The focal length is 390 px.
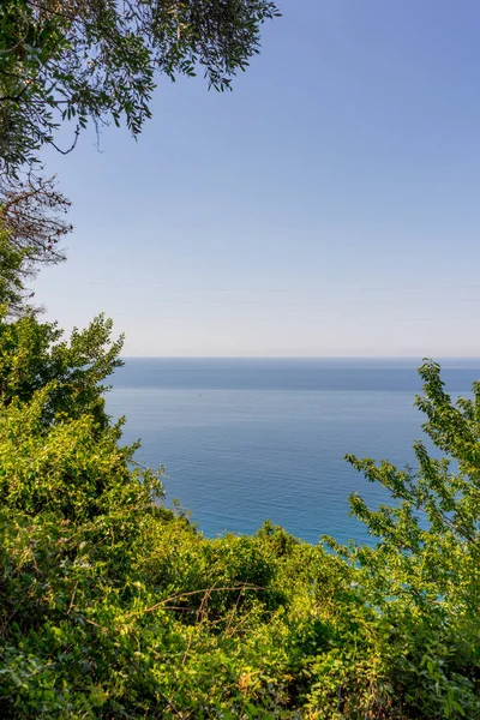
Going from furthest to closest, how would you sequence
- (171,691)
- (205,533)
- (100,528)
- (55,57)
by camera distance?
(205,533) > (100,528) > (55,57) > (171,691)

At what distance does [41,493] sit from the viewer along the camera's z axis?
218 inches

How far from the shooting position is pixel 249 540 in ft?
38.3

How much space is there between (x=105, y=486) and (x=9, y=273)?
441 inches

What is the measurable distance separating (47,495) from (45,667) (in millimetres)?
3061

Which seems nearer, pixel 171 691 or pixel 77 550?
pixel 171 691

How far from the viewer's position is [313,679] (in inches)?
139

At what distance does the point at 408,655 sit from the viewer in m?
3.48

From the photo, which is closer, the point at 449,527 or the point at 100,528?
the point at 100,528

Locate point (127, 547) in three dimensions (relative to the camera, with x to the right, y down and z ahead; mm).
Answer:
(-1601, 2679, 5586)

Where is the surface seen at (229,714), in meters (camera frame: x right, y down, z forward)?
(-0.07, 2.46, 2.71)

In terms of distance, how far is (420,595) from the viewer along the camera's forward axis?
24.2 ft

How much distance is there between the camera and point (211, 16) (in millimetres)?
5422

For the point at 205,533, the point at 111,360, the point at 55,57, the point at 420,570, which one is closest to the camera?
the point at 55,57

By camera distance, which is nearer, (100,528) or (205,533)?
(100,528)

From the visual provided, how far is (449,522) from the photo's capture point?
10367mm

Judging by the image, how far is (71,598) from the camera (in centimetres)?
382

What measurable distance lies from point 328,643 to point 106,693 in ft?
6.80

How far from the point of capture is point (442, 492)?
9.94 meters

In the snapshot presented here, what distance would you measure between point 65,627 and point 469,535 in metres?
9.92

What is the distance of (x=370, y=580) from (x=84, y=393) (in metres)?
9.52

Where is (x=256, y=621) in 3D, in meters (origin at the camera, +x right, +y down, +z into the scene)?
(0.33, 5.29, 7.93)

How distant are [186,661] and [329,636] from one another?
55.1 inches
